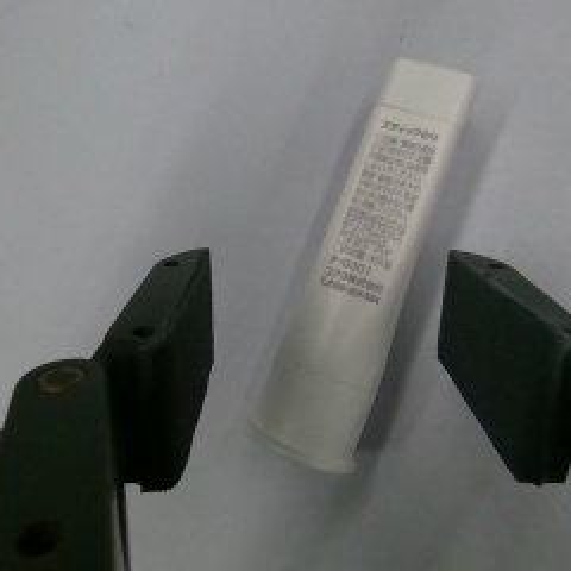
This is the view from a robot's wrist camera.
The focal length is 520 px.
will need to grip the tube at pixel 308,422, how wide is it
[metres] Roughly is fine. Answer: About 0.02 metres.
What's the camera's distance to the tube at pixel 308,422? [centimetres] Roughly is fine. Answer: About 11 centimetres.
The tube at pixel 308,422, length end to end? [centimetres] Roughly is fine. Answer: About 9 centimetres.
